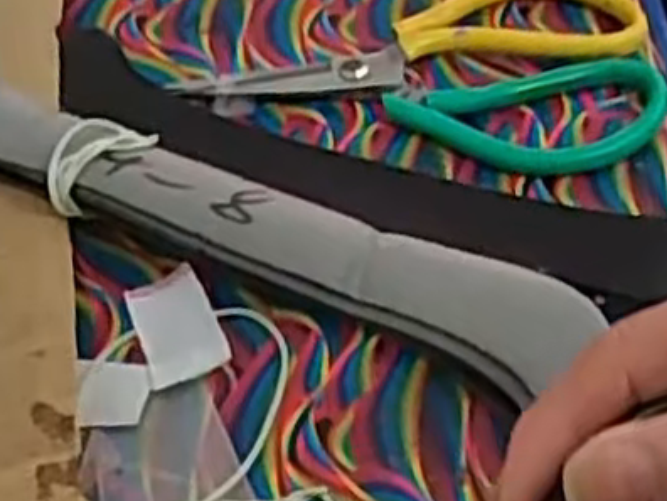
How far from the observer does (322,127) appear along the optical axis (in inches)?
18.12

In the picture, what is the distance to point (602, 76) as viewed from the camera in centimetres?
45.9

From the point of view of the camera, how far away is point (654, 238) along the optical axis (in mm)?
401

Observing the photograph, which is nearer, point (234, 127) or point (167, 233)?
point (167, 233)

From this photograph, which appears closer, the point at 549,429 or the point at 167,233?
the point at 549,429

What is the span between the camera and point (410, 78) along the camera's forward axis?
1.560 feet

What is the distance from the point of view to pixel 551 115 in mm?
459

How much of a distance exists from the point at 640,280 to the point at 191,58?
0.21 metres

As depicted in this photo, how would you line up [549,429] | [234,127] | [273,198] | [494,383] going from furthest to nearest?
[234,127] > [273,198] > [494,383] > [549,429]

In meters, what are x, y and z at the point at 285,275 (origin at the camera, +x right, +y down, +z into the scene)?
(-0.016, 0.008, 0.395)

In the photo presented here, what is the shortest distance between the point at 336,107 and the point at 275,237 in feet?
0.28

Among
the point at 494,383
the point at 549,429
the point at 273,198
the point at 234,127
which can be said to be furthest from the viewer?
the point at 234,127

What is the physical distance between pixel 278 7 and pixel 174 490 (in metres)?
0.24

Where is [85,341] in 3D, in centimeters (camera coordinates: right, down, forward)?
(-8.2, 3.0, 39.9)

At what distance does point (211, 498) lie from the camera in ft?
1.16

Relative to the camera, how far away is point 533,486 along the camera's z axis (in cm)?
25.3

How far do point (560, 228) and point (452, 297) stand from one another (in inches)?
1.96

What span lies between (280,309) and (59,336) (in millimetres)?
72

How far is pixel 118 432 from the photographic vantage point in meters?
0.37

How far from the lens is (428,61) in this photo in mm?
477

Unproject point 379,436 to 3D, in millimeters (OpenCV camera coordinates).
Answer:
(15, 57, 368)

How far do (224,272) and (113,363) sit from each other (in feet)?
0.15
